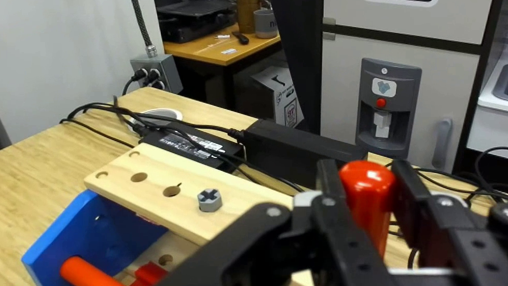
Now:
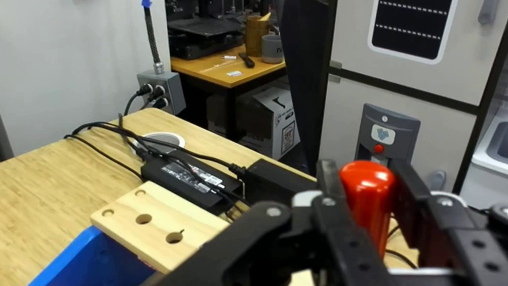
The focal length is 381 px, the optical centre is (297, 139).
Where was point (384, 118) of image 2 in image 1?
[383, 70]
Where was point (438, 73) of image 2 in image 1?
[435, 15]
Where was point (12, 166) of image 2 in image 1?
[9, 153]
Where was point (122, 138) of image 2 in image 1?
[118, 117]
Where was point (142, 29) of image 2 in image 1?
[131, 14]
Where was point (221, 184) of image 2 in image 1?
[221, 149]
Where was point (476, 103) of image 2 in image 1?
[478, 42]
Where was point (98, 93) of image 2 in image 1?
[93, 83]
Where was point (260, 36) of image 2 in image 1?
[252, 11]
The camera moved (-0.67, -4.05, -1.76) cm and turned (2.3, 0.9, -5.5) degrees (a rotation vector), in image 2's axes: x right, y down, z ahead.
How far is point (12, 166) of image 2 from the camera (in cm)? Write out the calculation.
Match in image 1: (9, 153)
Lens distortion: small
Corrected for the turn = (9, 153) rotated by (-2.3, -0.9, 5.5) degrees = (-2, 140)
Parallax in y = 140 - 166 = -26 px
Pixels from centre = 140 - 139 = 1 px
Depth = (focal length × move down - pixels from centre × move ahead) / parallax = (381 × (-4.05) - 1 × (-1.76)) / (-26) = (-1543.05 - (-1.76)) / (-26) = -1541.29 / (-26) = 59.3 cm
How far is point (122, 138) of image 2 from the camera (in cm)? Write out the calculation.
Match in image 1: (118, 117)
Lens distortion: small
Corrected for the turn = (118, 117) rotated by (-2.3, -0.9, 5.5) degrees = (113, 115)
Parallax in y = 115 - 138 = -23 px
Pixels from centre = 115 - 139 = -24 px
Depth = (focal length × move down - pixels from centre × move ahead) / parallax = (381 × (-4.05) - (-24) × (-1.76)) / (-23) = (-1543.05 - 42.24) / (-23) = -1585.29 / (-23) = 68.9 cm
